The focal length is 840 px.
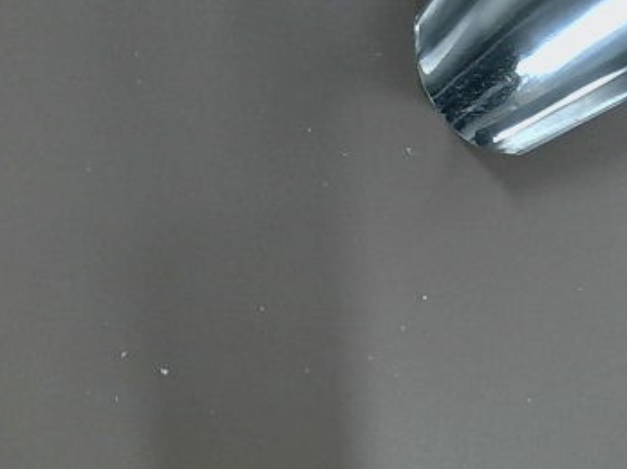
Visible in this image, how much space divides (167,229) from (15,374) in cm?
9.5

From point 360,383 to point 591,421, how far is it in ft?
0.323

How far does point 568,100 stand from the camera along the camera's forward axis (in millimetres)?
324

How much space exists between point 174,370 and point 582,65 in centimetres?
21.4

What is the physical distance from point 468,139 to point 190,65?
124mm

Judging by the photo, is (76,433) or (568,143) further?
(76,433)

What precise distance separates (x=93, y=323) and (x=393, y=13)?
0.188m

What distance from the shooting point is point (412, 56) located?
13.83 inches

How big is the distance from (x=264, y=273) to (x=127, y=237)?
6.3 cm

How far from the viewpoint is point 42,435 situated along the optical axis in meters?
0.381

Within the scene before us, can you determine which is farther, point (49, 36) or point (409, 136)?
point (49, 36)

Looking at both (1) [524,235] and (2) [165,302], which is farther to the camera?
(2) [165,302]

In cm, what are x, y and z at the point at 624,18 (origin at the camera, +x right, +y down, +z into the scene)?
(12.0, -8.4, 31.5)

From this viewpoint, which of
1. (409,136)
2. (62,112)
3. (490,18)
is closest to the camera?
(490,18)

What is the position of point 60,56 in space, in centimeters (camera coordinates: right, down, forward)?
(-11.0, -7.8, 37.8)

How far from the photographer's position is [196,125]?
368mm

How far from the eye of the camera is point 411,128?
13.85 inches

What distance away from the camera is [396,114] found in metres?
0.353

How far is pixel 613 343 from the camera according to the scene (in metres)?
0.338

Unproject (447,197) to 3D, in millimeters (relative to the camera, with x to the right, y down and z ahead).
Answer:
(56, -16, 349)

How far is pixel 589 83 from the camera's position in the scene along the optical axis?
1.051 ft

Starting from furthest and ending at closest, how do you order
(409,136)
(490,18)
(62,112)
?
(62,112) > (409,136) > (490,18)

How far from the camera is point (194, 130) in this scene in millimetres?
368
